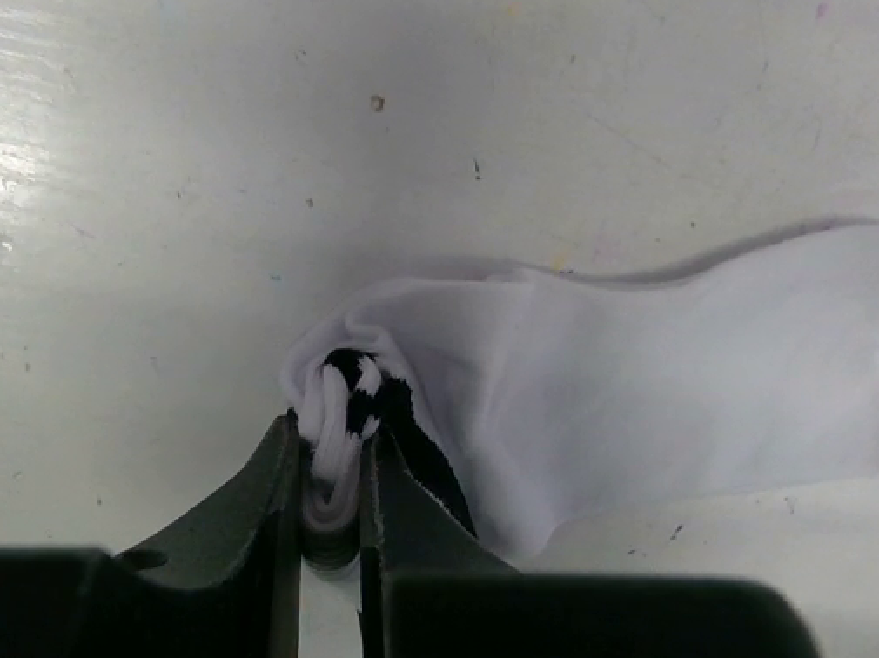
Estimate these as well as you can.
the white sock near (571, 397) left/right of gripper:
right
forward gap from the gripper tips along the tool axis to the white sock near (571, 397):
24 millimeters
